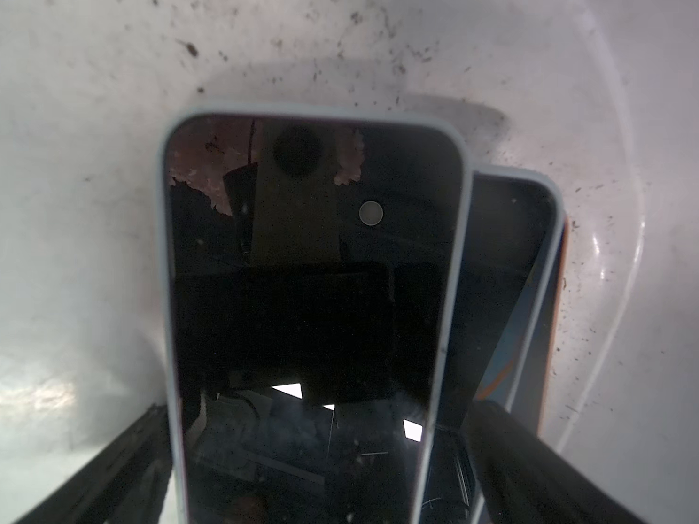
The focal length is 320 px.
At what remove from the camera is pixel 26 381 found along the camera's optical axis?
0.240 ft

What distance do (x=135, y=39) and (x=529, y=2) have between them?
0.10 metres

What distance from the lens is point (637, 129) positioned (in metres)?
0.11

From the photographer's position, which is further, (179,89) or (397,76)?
(397,76)

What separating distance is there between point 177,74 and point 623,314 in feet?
0.66

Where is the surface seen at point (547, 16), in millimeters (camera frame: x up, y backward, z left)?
(62, -89, -53)

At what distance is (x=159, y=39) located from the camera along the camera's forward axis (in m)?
0.07

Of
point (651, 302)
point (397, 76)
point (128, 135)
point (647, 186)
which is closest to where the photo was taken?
point (128, 135)

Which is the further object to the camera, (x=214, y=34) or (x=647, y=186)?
(x=647, y=186)

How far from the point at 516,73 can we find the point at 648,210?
8.7 centimetres

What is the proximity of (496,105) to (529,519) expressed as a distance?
0.343 feet

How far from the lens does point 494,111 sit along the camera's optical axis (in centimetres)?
10.3

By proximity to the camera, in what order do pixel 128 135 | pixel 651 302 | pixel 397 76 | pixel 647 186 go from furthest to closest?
1. pixel 651 302
2. pixel 647 186
3. pixel 397 76
4. pixel 128 135

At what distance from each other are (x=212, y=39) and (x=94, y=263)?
59mm

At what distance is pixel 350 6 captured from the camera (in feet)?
0.26

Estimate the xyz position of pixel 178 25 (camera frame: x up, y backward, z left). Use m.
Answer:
(0.050, -0.066, 0.039)

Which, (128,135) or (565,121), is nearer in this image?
(128,135)

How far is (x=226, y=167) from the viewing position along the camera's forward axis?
2.77 inches

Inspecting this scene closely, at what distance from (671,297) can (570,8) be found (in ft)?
0.41

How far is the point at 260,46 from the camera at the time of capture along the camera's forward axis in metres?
0.07

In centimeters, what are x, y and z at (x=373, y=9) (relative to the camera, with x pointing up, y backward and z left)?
(6.0, -8.0, -0.6)

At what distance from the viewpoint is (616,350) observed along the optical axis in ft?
0.54

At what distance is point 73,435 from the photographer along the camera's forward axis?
3.23 inches
